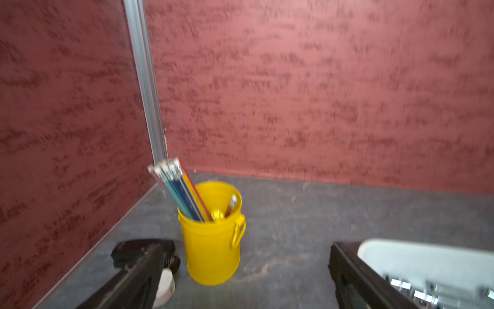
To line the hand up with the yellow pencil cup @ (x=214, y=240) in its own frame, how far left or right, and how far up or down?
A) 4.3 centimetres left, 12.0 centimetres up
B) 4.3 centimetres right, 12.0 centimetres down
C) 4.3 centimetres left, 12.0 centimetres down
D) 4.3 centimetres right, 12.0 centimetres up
C)
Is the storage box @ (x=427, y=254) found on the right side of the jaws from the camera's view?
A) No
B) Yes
B)
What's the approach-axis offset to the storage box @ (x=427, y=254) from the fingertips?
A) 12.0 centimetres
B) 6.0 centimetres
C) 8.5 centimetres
A)
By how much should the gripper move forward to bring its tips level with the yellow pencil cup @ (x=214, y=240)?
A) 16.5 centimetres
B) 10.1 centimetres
B)
